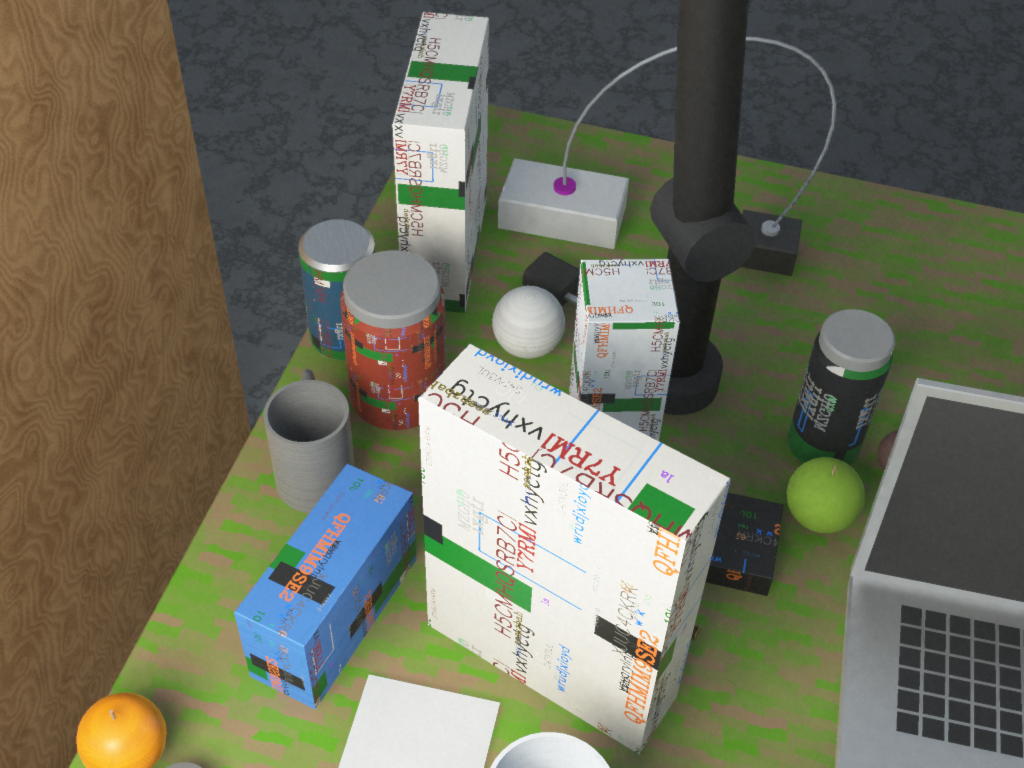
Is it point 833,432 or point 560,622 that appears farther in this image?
point 833,432

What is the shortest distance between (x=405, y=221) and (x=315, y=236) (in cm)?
8.4

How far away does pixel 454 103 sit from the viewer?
113.8 cm

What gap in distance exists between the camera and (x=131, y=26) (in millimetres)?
1467

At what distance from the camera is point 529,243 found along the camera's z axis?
1348 mm

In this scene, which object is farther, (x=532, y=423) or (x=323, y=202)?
(x=323, y=202)

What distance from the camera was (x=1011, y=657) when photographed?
3.407 feet

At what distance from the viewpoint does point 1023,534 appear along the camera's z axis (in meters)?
1.01

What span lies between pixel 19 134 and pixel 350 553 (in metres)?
0.60

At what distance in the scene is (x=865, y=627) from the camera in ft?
3.46

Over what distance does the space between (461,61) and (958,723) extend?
2.231ft

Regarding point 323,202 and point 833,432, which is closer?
point 833,432

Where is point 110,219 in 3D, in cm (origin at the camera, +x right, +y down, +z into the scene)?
(-45.6, -18.7, 152.2)

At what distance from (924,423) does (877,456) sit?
0.653 ft

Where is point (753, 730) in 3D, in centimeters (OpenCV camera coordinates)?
(18.1, 26.0, 100.7)

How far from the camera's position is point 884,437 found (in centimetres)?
115.7

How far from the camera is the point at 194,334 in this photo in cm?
182.4

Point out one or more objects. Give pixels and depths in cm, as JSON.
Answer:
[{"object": "box", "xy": [625, 340], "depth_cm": 98.3}, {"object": "can", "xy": [327, 277], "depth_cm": 115.3}]
